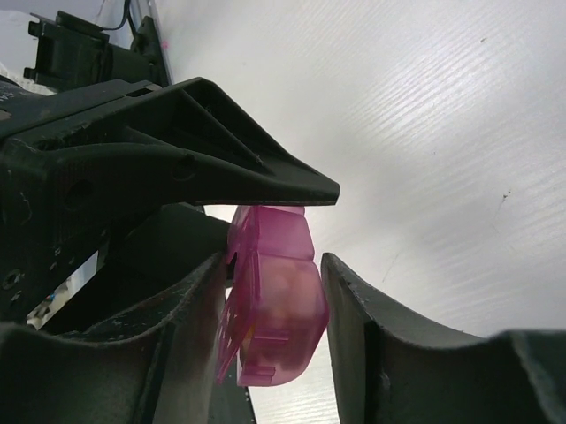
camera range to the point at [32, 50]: 364 mm
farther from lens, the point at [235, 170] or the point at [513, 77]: the point at [513, 77]
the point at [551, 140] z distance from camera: 168 mm
